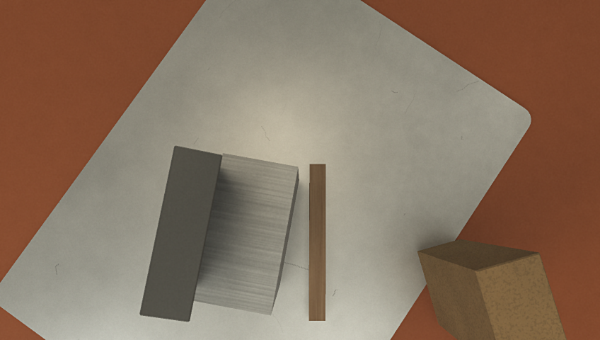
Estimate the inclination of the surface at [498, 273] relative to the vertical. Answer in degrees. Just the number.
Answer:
90
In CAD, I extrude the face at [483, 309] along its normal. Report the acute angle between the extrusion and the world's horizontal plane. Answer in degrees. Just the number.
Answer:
1
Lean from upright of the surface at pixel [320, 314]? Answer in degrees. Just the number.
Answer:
90
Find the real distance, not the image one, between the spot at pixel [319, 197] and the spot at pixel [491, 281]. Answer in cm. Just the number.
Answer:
15.9
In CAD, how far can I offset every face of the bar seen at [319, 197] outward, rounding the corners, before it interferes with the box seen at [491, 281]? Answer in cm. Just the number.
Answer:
7.4
